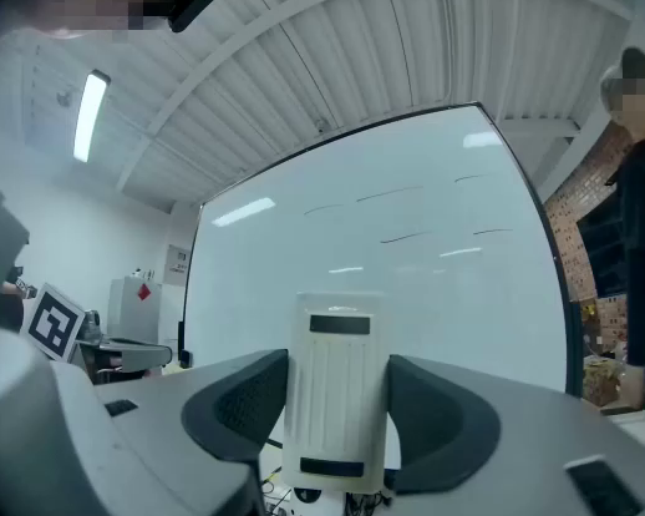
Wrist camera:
Which object lies further away from the lens, the white eraser at column 338, row 394 or point column 453, row 126?
point column 453, row 126
what depth is point column 198, row 132 at
(Unit: cm) A rough figure will do. Spell it out.
one hundred forty-seven centimetres
am i right that point column 435, row 106 is further from camera than point column 360, row 262
(yes/no)
yes
